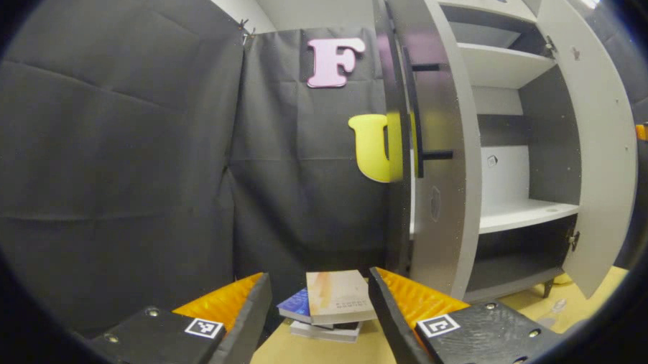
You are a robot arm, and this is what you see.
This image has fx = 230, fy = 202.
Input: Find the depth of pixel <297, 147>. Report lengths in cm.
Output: About 95.9 centimetres.
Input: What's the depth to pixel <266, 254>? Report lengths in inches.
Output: It's 37.9 inches away.
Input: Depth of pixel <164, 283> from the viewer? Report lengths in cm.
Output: The depth is 56.9 centimetres.
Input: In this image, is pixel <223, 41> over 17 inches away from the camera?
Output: yes
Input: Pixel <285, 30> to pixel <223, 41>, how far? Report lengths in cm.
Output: Approximately 37.4 centimetres.
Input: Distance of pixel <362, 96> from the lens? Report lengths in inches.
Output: It's about 37.2 inches away.
